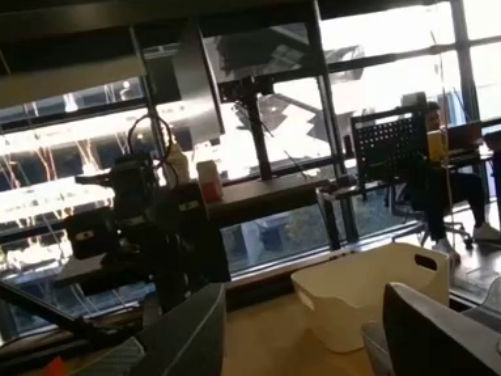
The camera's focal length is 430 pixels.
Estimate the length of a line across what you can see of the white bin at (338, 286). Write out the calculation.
True size ≈ 20.1 cm
Edges: (306, 317), (447, 273)
Apparent size = √((447 − 306)² + (317 − 273)²) = 148 px
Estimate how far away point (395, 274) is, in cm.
68.4
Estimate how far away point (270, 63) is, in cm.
347.7
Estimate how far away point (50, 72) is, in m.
3.064
